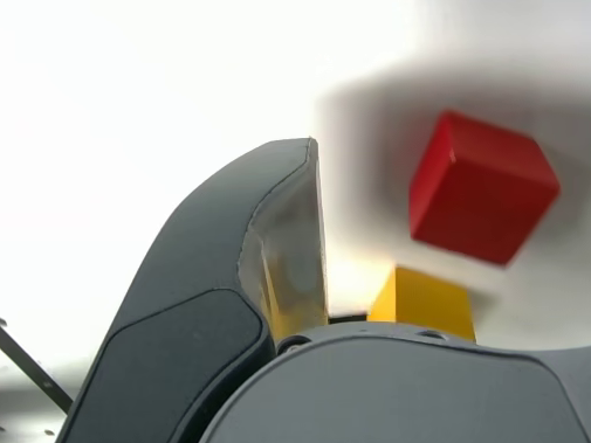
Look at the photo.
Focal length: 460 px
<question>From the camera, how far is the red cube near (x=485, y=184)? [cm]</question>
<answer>It's roughly 15.9 centimeters from the lens.</answer>
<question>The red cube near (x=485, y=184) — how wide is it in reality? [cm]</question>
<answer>That'd be about 5.1 centimeters.</answer>
